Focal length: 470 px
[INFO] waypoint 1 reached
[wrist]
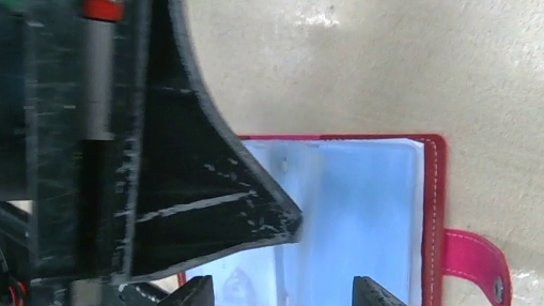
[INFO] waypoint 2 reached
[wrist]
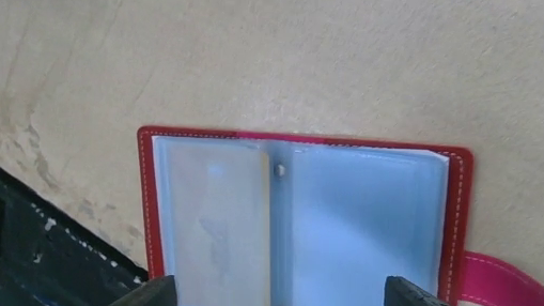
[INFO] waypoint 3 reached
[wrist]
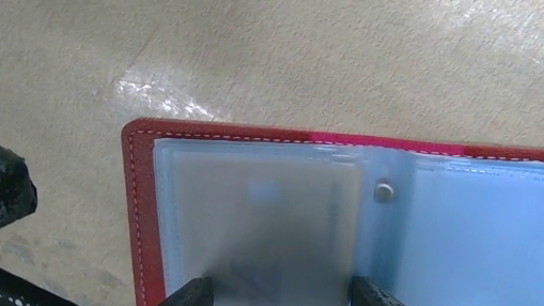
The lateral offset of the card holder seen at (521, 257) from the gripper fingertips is 7.1 cm to the right.
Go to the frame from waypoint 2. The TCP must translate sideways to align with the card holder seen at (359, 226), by 3.2 cm to the right.
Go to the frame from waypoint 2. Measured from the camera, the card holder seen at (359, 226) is 19.2 cm away.
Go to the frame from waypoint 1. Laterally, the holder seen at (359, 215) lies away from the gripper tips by 3.6 cm to the right.
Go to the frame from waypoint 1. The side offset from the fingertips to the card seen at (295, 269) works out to 0.7 cm to the right.
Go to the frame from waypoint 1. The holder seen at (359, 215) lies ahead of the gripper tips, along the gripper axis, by 6.5 cm.
